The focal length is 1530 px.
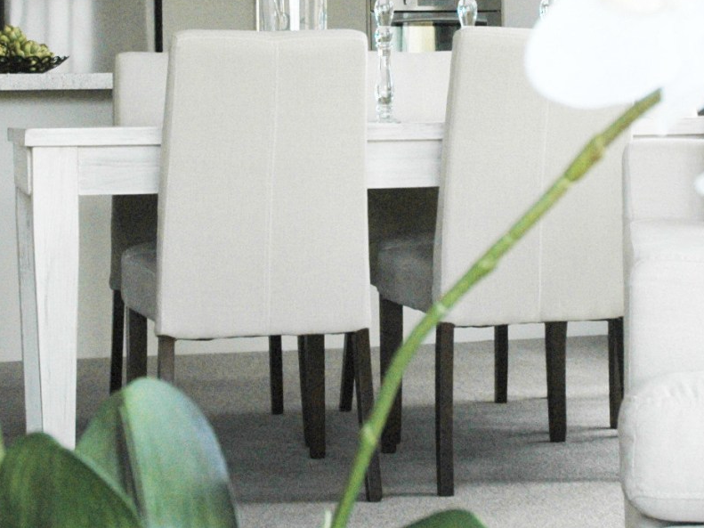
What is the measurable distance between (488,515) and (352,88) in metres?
0.86

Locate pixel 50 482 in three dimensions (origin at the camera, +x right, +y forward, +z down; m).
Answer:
(-0.08, 0.43, 0.06)

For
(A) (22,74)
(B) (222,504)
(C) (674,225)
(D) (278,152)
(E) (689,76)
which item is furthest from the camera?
(A) (22,74)

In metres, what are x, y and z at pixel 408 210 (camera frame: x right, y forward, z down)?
(0.16, 4.26, -0.15)

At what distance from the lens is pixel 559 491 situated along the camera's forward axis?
314 centimetres

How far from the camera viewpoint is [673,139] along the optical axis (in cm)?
284

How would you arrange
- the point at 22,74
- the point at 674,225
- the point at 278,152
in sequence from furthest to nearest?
1. the point at 22,74
2. the point at 278,152
3. the point at 674,225

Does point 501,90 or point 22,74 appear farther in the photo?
point 22,74

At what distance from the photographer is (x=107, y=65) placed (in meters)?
7.40

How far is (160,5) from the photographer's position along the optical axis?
7.40 m

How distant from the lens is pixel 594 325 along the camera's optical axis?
528 cm

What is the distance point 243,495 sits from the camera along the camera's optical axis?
3.11m

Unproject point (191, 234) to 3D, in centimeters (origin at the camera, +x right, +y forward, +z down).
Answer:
(-31, 299, -6)

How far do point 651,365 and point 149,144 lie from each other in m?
1.36

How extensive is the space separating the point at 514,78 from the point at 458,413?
117 centimetres

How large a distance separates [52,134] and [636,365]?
1414 millimetres

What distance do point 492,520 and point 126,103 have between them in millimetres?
1578

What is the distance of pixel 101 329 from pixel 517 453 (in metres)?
1.76

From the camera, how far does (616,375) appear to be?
141 inches

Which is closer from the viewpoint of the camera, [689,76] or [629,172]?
[689,76]

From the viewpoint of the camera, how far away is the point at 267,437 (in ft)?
12.1

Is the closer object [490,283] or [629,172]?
[629,172]

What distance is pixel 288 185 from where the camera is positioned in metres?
3.00
